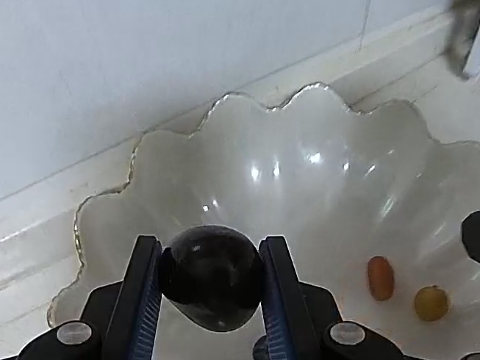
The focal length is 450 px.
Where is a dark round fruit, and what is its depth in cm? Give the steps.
Position in the image: (212, 270)
Endpoints: (184, 313), (246, 237)
Size in pixels = √((246 - 184)² + (313 - 237)²) = 98 px
Actual size ≈ 2.5 cm
Depth = focal length × actual size / size in pixels = 450 × 2.5 / 98 = 11.5 cm
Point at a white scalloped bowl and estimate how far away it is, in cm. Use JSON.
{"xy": [351, 186], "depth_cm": 30.6}
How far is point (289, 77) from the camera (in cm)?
34.1
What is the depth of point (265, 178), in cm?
30.8
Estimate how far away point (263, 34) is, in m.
0.30
